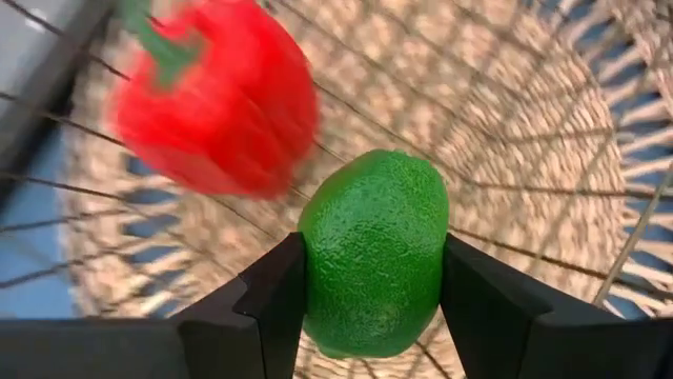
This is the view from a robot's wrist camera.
Query: I need to know which of the point at 462,234 and the red pepper-like fruit at pixel 216,105 is farther from the camera.
Result: The point at 462,234 is the more distant one.
Query: Give me the range from the camera to the point at 371,284.
Result: About 8.6 cm.
Query: Estimate depth: the point at 221,119.
Result: Its depth is about 10.7 cm.
Query: quick q: the point at 127,46 under 8.8 cm from the cam? Reply YES or NO.
Result: NO
